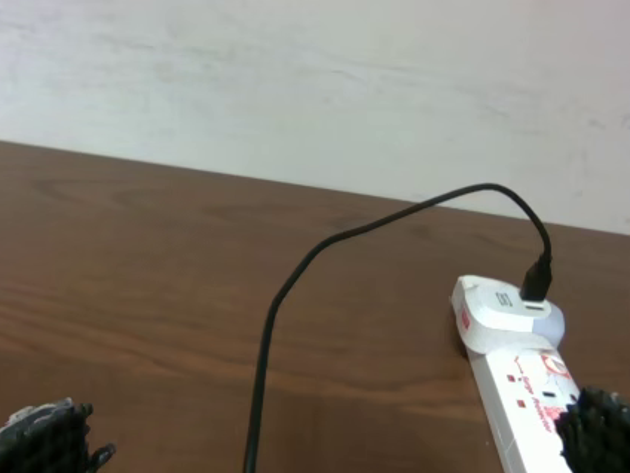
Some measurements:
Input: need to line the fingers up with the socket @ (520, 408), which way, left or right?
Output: right
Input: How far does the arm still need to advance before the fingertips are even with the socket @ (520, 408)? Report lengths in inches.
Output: 6
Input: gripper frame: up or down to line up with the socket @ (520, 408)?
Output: down
